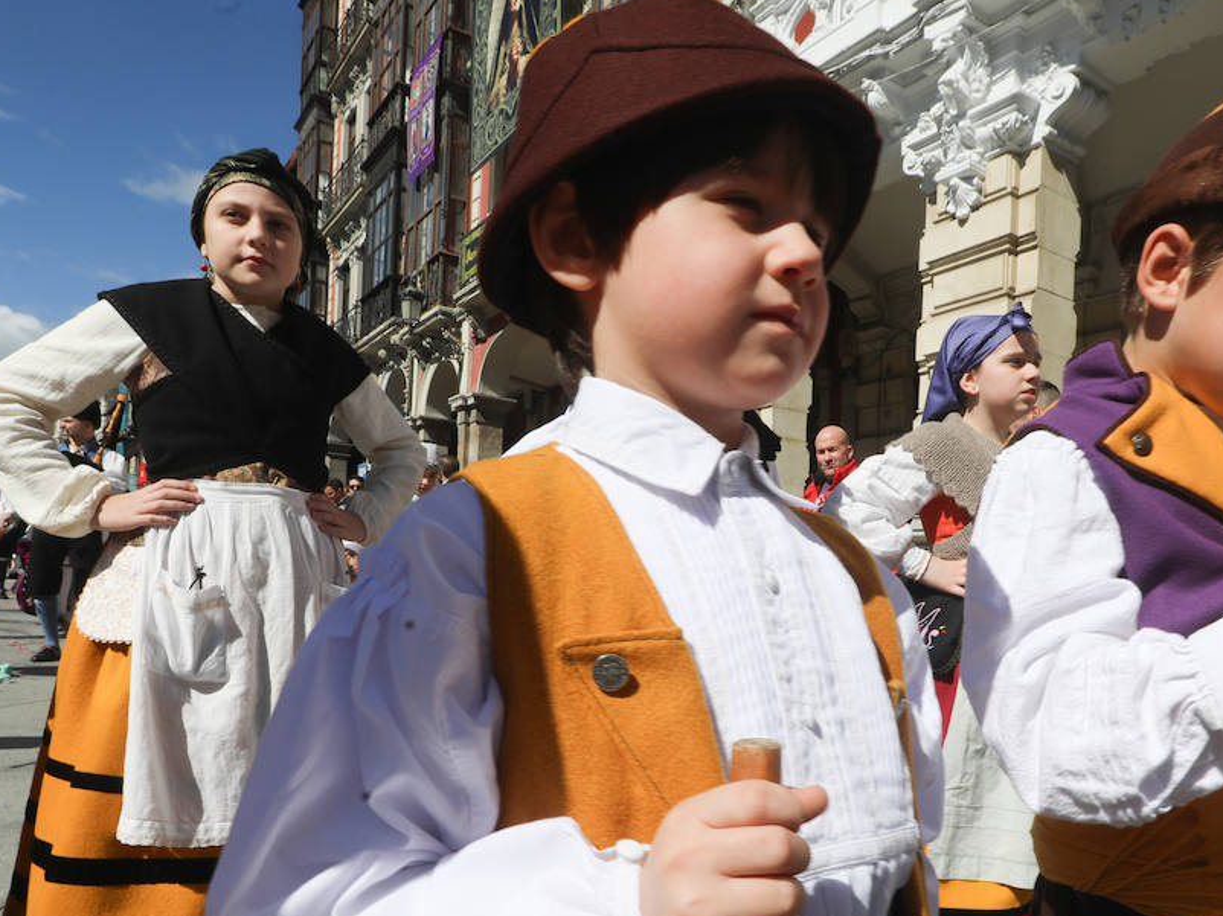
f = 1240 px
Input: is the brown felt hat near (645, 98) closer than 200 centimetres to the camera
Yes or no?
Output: yes
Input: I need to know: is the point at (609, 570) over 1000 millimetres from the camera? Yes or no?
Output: no
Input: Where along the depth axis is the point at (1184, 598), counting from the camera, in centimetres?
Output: 95.8 centimetres
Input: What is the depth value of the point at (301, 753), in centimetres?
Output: 70.3 centimetres
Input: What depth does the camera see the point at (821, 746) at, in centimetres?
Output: 80.2 centimetres
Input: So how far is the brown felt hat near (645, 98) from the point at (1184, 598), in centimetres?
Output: 54.1 centimetres
